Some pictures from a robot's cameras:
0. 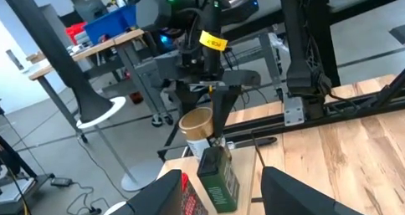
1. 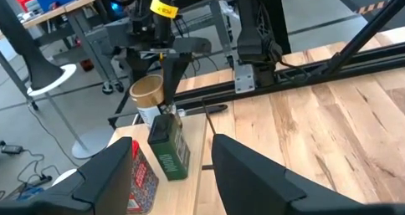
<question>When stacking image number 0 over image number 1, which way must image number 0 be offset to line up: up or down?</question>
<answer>up</answer>
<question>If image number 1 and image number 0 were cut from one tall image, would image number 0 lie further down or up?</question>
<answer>up</answer>
